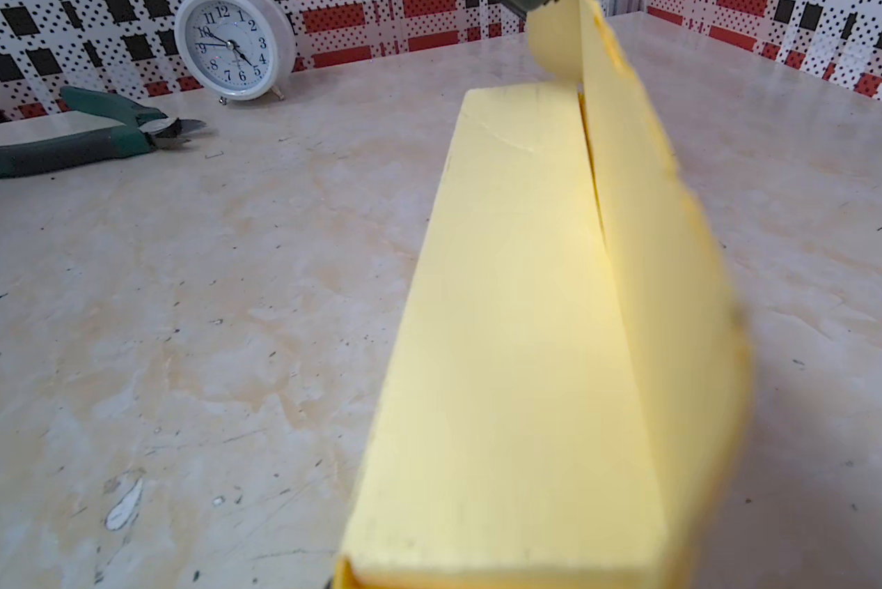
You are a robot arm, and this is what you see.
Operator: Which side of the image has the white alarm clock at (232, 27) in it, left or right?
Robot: left
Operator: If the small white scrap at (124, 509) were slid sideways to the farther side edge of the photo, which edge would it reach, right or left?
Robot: right
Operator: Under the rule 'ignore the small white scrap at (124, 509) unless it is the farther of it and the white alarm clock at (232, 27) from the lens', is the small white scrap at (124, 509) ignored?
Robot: yes
